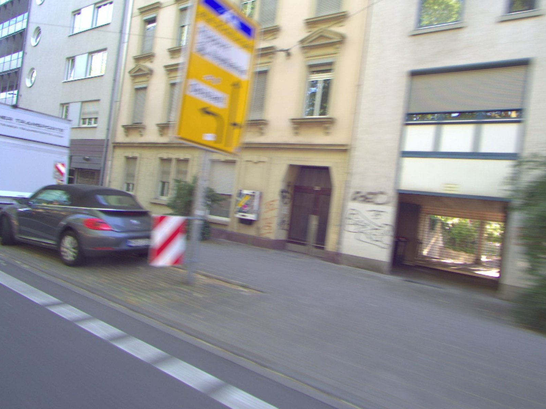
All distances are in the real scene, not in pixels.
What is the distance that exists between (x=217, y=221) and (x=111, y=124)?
9200 millimetres

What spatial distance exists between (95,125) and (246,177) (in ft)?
37.7

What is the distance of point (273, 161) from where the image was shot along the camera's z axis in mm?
12225

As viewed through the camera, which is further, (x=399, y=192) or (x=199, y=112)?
(x=399, y=192)

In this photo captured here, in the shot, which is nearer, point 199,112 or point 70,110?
point 199,112

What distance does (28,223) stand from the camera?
7.29m

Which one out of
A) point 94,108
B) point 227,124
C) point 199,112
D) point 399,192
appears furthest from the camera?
point 94,108

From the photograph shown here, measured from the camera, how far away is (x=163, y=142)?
1588 cm

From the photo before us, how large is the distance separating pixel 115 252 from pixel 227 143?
2856 millimetres

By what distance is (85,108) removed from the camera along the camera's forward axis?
2012 centimetres

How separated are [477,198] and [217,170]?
9516 millimetres

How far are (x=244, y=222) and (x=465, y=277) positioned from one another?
27.1 ft

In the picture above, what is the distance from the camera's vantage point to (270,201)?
479 inches

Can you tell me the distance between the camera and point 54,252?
7.66m

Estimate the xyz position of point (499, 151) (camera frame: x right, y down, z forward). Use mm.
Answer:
(5776, -1304, 8260)

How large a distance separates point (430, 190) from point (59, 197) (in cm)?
886

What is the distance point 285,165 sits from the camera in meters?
11.9

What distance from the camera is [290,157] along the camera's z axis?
11811 mm

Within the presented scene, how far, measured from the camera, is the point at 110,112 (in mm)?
18312

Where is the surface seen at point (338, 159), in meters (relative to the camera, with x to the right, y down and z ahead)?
(2.11, -1.39, 10.78)

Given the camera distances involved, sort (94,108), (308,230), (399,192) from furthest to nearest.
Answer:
1. (94,108)
2. (308,230)
3. (399,192)

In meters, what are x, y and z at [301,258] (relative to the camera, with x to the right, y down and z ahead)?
(0.92, 1.67, 10.81)

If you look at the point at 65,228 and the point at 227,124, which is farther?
the point at 65,228
